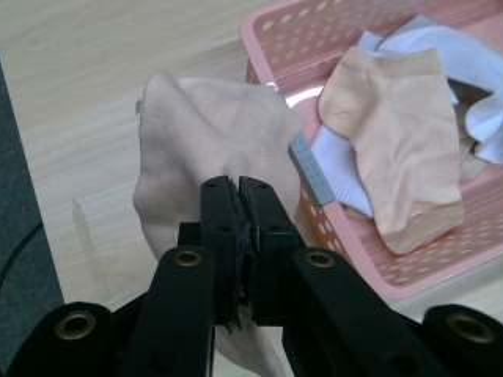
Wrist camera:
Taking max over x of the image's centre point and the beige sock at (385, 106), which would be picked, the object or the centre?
the object

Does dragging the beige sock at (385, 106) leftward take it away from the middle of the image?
no

